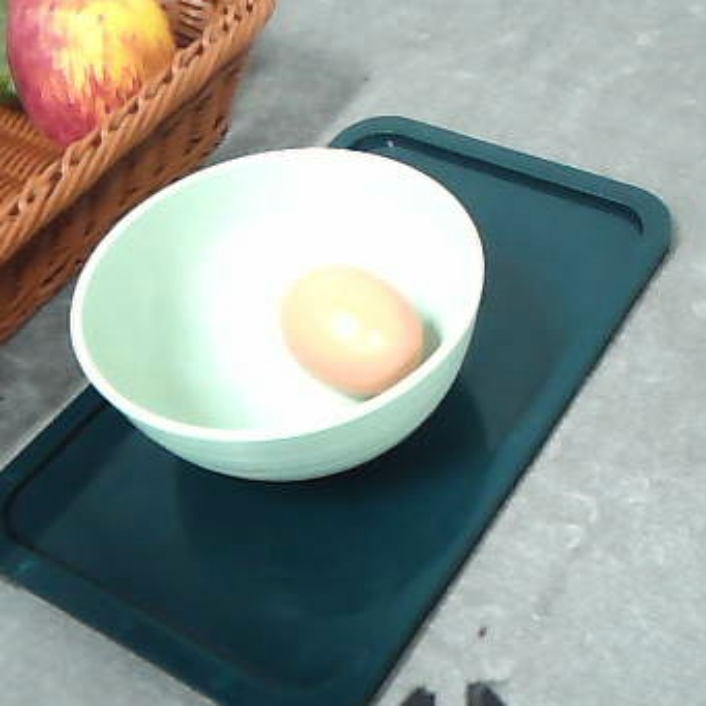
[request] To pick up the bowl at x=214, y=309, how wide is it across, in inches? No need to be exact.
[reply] 5 inches
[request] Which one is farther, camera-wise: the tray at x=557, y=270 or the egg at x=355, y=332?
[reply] the tray
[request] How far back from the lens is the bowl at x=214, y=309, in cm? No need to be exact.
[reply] 35 centimeters
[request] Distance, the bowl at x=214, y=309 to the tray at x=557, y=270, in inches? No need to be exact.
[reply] 5 inches
